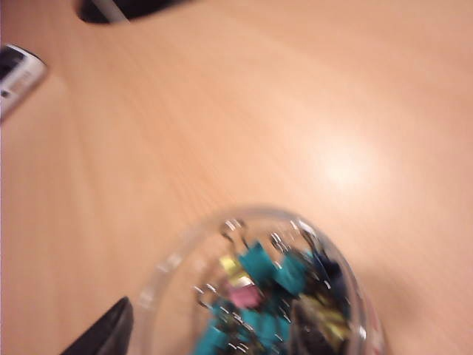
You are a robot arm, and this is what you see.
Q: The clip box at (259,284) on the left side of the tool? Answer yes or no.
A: No.
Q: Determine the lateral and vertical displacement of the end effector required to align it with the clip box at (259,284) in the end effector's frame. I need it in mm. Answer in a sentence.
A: The in-plane displacement from the gripper axis to the clip box at (259,284) amounts to 18 mm to the right and 66 mm down.
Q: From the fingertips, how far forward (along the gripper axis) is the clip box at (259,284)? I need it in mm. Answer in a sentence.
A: Along where the gripper points, the separation between its tips and the clip box at (259,284) is 65 mm.
